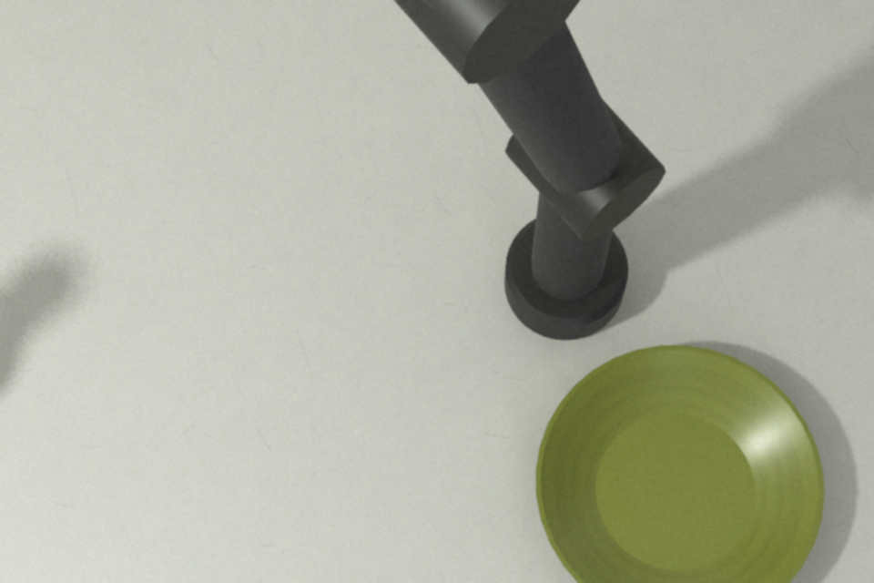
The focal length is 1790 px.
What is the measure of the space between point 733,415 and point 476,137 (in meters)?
0.24

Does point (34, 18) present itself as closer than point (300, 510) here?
No

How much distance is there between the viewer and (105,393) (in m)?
1.08

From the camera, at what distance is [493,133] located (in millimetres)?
1127

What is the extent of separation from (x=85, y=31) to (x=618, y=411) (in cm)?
42.0

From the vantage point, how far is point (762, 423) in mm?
1052

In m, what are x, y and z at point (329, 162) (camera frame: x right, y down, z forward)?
(-0.068, -0.081, 1.122)

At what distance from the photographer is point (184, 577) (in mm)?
1041

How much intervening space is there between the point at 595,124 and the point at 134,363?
399 mm

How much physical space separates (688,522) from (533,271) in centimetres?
17.2

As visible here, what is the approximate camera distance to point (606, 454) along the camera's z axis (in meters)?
1.06

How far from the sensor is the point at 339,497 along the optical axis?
1055 millimetres

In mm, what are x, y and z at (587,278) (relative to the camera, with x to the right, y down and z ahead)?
(86, -8, 1023)

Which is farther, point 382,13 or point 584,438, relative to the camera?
point 382,13

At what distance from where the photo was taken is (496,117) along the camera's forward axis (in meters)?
1.13

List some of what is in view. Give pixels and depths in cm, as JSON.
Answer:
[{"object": "plate", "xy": [679, 473], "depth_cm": 105.3}]

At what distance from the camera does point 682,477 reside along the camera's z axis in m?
1.05

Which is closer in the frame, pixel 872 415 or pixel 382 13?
pixel 872 415
